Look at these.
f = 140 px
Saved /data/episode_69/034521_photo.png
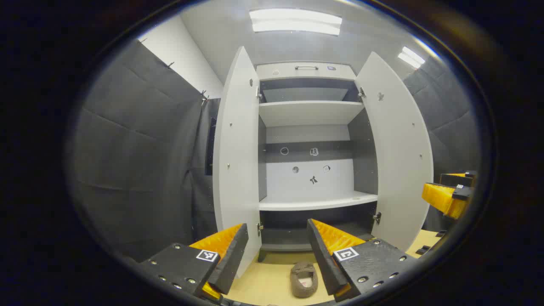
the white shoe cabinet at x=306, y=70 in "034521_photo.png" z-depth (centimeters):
57.1
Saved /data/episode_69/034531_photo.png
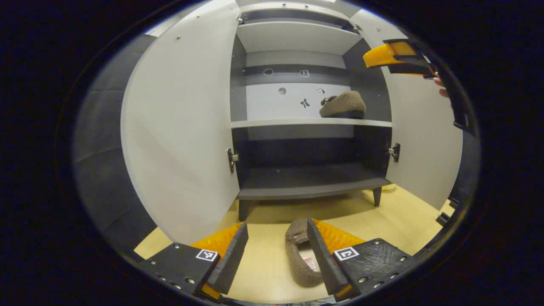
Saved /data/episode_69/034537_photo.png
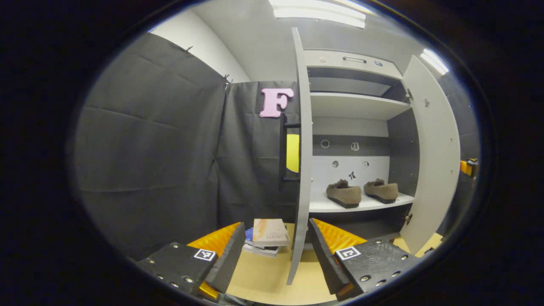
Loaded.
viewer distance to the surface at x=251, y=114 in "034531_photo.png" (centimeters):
56.0
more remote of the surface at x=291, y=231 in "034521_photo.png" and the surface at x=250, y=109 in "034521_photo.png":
surface at x=291, y=231 in "034521_photo.png"
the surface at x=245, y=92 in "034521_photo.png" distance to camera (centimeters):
39.7
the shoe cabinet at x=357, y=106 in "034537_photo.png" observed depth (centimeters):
49.3
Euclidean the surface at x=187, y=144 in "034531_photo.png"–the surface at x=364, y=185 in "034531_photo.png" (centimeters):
41.3
